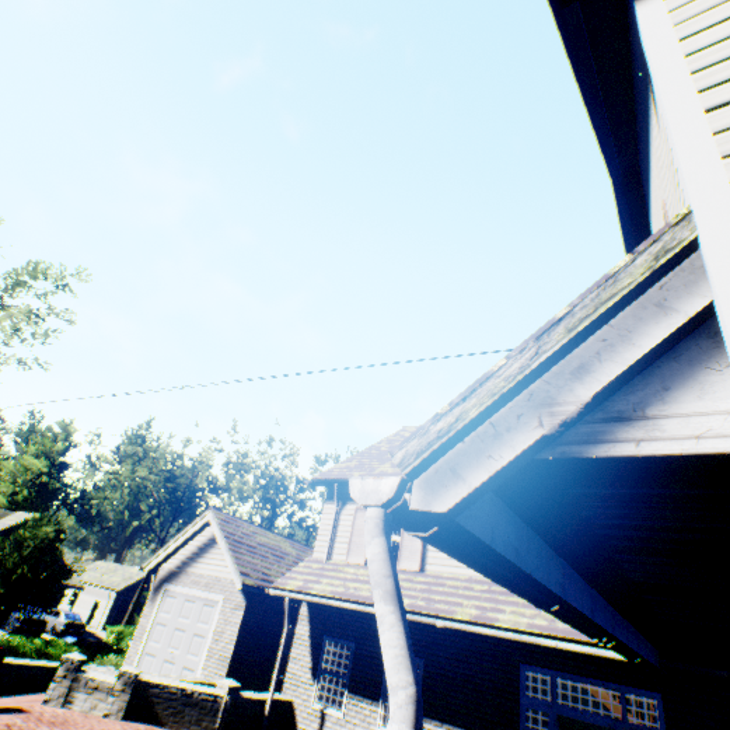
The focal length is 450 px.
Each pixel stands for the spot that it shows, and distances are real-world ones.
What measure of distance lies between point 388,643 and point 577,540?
1678 millimetres

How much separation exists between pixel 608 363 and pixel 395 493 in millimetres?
993

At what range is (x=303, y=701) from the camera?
11756 millimetres

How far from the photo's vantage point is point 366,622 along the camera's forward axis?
39.2 ft

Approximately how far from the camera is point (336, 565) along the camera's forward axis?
43.0 ft

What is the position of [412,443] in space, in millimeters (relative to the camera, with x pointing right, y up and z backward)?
(205, -343, -1958)

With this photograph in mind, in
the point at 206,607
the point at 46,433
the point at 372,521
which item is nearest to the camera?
the point at 372,521

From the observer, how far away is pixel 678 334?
1735 millimetres

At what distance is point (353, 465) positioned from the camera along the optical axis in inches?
623

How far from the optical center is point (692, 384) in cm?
167

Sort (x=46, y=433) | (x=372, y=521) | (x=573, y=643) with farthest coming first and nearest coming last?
(x=46, y=433) > (x=573, y=643) > (x=372, y=521)

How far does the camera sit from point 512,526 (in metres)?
2.48

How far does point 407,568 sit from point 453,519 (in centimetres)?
1124

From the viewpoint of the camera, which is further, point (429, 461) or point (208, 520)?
point (208, 520)

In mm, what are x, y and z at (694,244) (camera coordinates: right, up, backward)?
(1290, 472, -1790)

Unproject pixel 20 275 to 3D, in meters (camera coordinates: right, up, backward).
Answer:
(-23.55, 6.10, -30.02)

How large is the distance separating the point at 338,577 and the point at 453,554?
11042mm

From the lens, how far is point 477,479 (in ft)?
5.93

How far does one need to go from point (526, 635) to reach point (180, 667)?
1180 centimetres

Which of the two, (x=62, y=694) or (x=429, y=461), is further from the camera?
(x=62, y=694)

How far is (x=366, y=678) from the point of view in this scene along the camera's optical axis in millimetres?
11214

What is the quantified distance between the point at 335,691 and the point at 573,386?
43.4 ft

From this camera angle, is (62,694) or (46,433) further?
(46,433)
